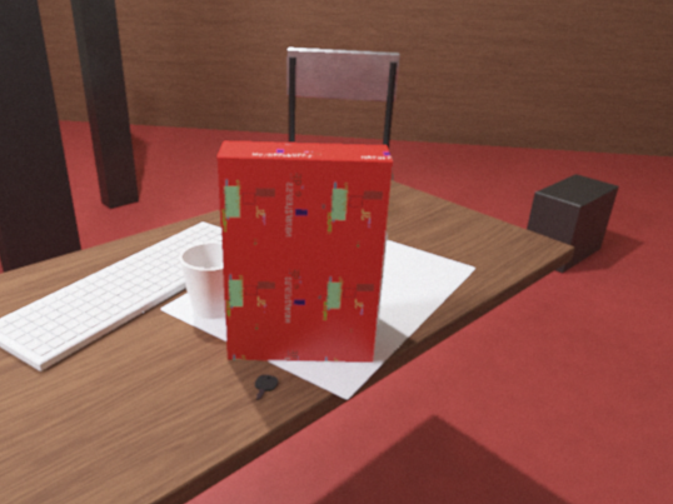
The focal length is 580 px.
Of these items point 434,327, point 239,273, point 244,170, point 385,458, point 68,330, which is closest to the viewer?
point 244,170

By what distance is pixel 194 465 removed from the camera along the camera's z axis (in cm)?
59.6

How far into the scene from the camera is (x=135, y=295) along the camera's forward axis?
2.786 ft

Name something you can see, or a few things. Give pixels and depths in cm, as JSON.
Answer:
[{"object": "cup", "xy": [204, 280], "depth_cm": 79.3}, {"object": "keyboard", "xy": [96, 303], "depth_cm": 82.6}, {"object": "box", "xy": [303, 249], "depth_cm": 68.3}, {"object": "key", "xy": [265, 384], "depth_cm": 71.1}]

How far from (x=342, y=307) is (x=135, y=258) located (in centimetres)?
41.4

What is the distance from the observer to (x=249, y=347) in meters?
0.745

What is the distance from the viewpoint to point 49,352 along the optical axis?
0.726m

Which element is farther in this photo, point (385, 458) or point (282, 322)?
point (385, 458)

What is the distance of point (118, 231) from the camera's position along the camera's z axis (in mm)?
2667

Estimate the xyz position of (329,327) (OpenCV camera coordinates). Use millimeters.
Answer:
(-9, 95, 735)

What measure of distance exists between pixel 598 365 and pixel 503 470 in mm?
635

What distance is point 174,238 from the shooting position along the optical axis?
1.024m

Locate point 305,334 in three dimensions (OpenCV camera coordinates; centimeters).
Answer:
(-3.9, 10.5, 73.9)

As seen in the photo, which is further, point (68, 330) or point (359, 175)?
point (68, 330)

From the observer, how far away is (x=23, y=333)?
2.471ft

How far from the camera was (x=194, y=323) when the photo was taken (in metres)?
0.823

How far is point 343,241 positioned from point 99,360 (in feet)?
1.159

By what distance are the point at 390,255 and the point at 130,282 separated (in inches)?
17.46
